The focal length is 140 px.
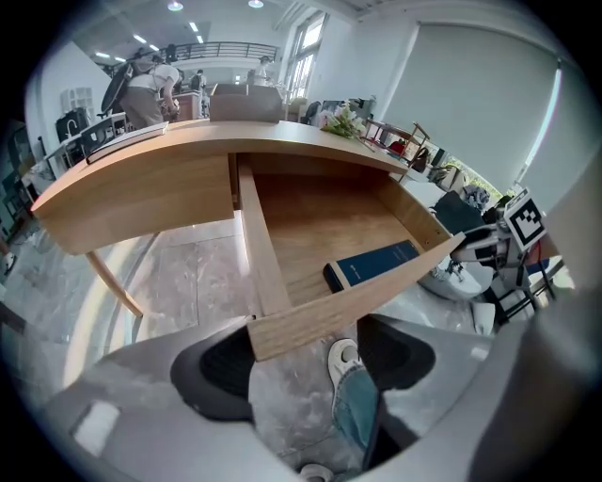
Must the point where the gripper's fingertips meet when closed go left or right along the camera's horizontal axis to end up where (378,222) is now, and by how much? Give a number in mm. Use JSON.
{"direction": "right", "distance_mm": 141}

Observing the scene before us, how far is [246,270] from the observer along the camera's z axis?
490mm

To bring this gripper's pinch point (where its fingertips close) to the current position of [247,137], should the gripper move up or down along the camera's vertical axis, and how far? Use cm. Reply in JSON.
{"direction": "up", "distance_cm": 16.4}

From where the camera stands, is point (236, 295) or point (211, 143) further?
point (236, 295)

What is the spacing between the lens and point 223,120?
0.266 meters

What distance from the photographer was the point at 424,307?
1.702 ft

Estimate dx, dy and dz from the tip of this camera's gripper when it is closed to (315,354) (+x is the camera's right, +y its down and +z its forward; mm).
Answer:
(25, 272, 239)

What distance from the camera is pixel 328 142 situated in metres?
0.198

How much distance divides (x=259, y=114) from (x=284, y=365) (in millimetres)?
683

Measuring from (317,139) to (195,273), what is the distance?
549 mm

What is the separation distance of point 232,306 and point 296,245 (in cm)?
36.3

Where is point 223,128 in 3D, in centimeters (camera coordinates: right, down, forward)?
(-12.6, -17.8, 16.7)

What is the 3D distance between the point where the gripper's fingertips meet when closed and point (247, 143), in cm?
17.1

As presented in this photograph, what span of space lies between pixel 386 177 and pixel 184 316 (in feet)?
2.268

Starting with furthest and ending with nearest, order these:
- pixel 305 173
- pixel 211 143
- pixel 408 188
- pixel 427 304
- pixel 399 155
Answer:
pixel 399 155
pixel 408 188
pixel 427 304
pixel 305 173
pixel 211 143

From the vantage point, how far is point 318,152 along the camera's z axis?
16.2 cm

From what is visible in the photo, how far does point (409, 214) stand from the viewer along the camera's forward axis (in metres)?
0.269

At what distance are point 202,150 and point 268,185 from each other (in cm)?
13.9

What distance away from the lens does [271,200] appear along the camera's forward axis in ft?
0.681

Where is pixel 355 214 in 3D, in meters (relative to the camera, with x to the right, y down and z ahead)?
(0.098, -0.055, 0.261)

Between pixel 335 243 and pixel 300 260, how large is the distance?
0.204 ft

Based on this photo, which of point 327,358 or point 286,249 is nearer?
point 286,249

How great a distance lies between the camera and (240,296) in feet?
1.397

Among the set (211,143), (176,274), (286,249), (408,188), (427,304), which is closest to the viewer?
(211,143)

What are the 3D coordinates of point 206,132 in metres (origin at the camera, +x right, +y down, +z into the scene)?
(-0.130, -0.147, 0.137)

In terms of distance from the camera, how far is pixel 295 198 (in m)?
0.238

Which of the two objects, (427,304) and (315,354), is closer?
(315,354)
